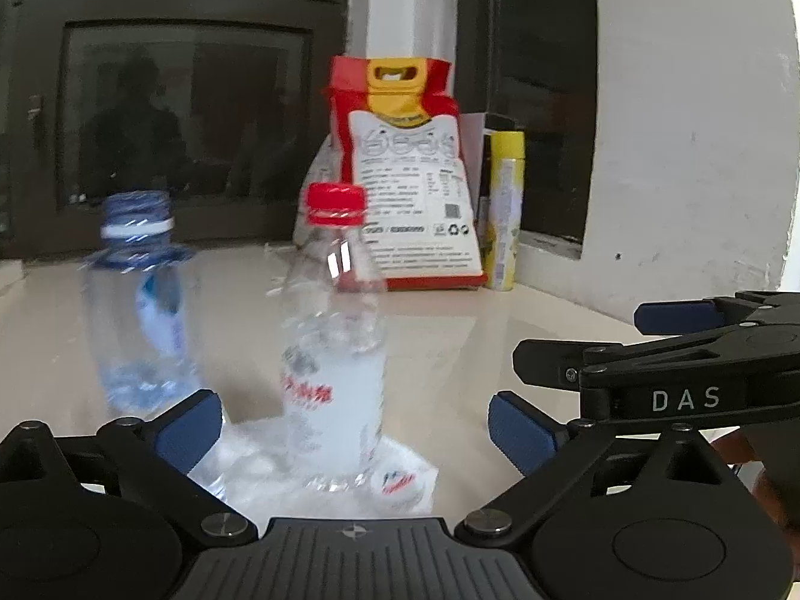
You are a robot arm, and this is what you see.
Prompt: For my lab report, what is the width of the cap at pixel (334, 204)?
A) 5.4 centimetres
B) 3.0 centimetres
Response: B)

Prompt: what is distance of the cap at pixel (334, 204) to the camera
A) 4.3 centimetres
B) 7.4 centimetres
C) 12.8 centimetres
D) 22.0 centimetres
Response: D)

